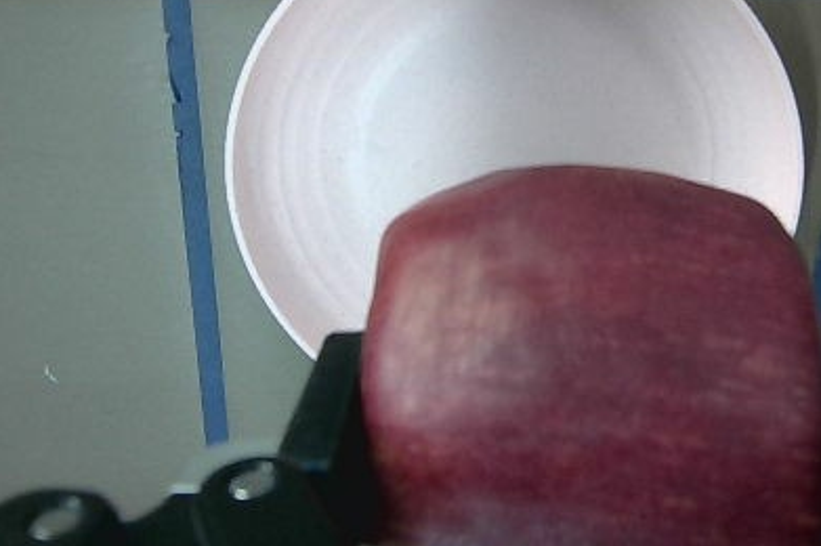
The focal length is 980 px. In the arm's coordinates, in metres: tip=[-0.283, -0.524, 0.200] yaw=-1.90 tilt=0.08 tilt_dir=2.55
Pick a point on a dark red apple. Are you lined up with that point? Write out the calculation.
Dark red apple: pixel (595, 362)
Spot straight below the gripper: (583, 377)
Gap right in the image ≈ 0.001 m
Gap up in the image ≈ 0.021 m
Image right, in the arm's axes = (cos(yaw), sin(yaw)) = (cos(-1.90), sin(-1.90)) = (-0.323, -0.946)
Image up, in the arm's axes = (-sin(yaw), cos(yaw)) = (0.946, -0.323)
Move = gap right × image right + gap up × image up = 0.001 × (-0.323, -0.946) + 0.021 × (0.946, -0.323) = (0.020, -0.008) m
New position = tip + move = (-0.283, -0.524) + (0.020, -0.008) = (-0.263, -0.532) m
Distance to move = √(0.020² + (-0.008)²) = 0.022 m
Lined up (within 0.02 m)? 0.022 ≥ 0.02, so no
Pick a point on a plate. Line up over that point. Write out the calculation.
Plate: pixel (488, 32)
Spot straight below the gripper: (583, 377)
Gap right in the image ≈ -0.028 m
Gap up in the image ≈ 0.022 m
Image right, in the arm's axes = (cos(yaw), sin(yaw)) = (cos(-1.90), sin(-1.90)) = (-0.323, -0.946)
Image up, in the arm's axes = (-sin(yaw), cos(yaw)) = (0.946, -0.323)
Move = gap right × image right + gap up × image up = -0.028 × (-0.323, -0.946) + 0.022 × (0.946, -0.323) = (0.030, 0.019) m
New position = tip + move = (-0.283, -0.524) + (0.030, 0.019) = (-0.253, -0.505) m
Distance to move = √(0.030² + 0.019²) = 0.036 m
Lined up before the move (within 0.02 m)? 0.036 ≥ 0.02, so no
